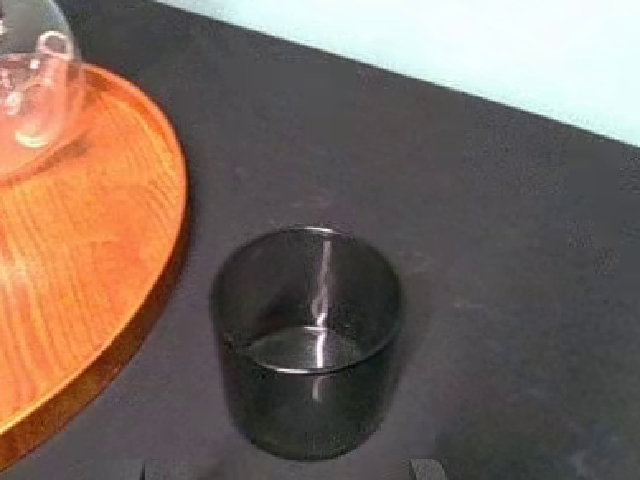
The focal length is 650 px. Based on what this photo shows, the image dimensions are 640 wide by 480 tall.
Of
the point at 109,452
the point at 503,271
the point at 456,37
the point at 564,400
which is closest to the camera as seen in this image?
the point at 109,452

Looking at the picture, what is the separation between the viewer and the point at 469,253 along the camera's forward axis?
0.312 meters

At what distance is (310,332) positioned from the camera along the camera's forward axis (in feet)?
0.902

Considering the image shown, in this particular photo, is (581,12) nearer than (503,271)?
No

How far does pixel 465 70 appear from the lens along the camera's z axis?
0.414 metres

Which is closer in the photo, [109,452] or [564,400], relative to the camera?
[109,452]

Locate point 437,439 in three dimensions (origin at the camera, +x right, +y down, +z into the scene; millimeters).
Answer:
(43, 74, 240)

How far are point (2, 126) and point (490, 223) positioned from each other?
247mm

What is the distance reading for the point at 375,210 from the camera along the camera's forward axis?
1.095ft

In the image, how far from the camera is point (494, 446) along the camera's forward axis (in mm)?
239

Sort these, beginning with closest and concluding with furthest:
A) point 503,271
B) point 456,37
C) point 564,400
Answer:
point 564,400, point 503,271, point 456,37

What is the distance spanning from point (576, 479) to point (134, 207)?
233 mm

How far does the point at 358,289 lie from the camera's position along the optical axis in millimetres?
249

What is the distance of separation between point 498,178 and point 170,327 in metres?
0.187

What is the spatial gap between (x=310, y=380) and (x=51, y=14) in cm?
26.4

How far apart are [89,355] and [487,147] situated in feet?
0.792

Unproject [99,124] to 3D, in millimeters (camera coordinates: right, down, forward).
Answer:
(-133, -70, 386)

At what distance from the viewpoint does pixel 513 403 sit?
0.829ft

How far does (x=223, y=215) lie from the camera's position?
331mm

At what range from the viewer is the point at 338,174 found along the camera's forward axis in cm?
35.6

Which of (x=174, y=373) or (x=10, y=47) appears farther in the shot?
(x=10, y=47)

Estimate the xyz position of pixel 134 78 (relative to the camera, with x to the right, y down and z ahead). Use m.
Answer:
(-0.125, -0.108, 0.433)

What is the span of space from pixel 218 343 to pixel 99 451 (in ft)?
0.229
